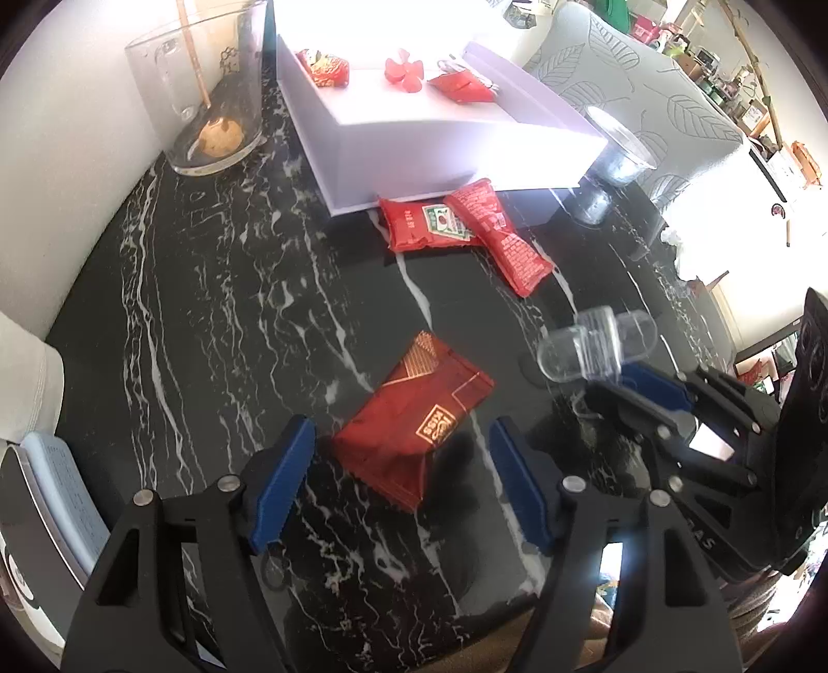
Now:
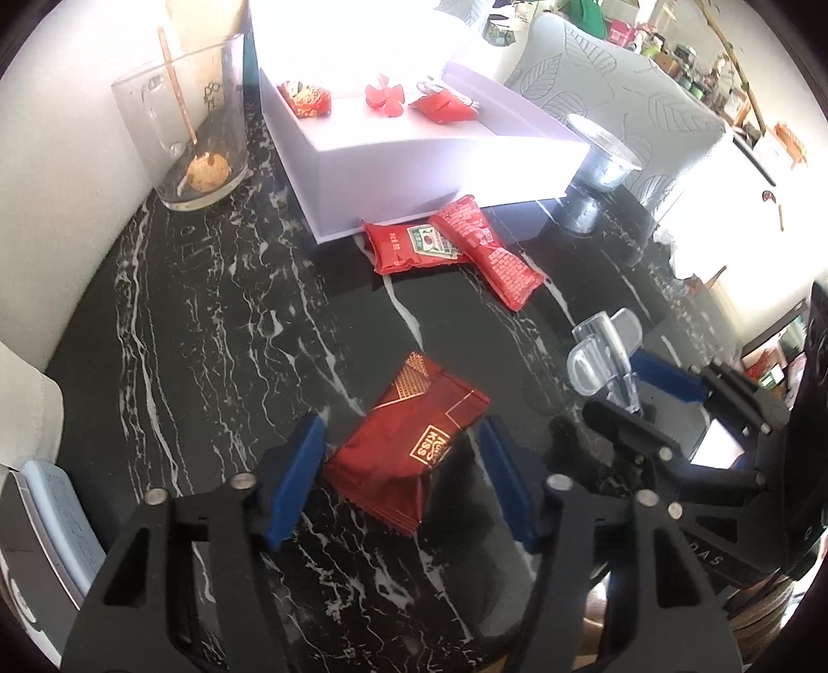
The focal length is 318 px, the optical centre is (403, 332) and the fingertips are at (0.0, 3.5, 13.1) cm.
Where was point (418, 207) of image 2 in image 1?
[434, 186]
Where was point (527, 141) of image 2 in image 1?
[545, 130]
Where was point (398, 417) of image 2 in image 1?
[405, 395]
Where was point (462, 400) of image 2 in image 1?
[468, 382]
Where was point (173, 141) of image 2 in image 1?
[186, 104]
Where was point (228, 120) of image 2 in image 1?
[244, 86]
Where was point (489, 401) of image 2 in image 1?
[493, 384]
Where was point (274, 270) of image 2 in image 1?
[286, 240]
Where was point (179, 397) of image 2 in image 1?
[185, 366]
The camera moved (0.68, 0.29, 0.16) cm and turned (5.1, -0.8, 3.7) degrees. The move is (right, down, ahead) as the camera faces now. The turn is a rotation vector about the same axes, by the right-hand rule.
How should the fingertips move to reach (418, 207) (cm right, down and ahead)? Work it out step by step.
Match in image 1: (434, 186)
Lens distortion: small
Corrected for the turn = (434, 186) rotated by (-5.1, 0.8, -3.7) degrees = (429, 217)
Shift in x = 429 - 418 = 11 px
Pixels from centre = 429 - 403 = 26 px
Depth = (focal length · move right - pixels from centre · move ahead) / shift = (318 · 0.68 - 26 · 0.16) / 11 = (216.24 - 4.16) / 11 = 212.08 / 11 = 19.3 cm
Right of the camera ≈ 1.0 cm
Down from the camera ≈ -8.0 cm
Offset = (right, down, depth) - fingertips = (1.0, -8.0, 19.3) - (0.0, 3.5, 13.1) = (1.0, -11.5, 6.2) cm
Between the fingers? no
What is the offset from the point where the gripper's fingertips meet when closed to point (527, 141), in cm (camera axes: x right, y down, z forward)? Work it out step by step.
Match in image 1: (545, 130)
Lens distortion: too large to triangulate
Depth by eye ≈ 16.8 cm
Right of the camera ≈ 8.0 cm
Down from the camera ≈ -12.4 cm
Offset = (right, down, depth) - fingertips = (8.0, -12.4, 16.8) - (0.0, 3.5, 13.1) = (8.0, -15.9, 3.7) cm
Between the fingers? no
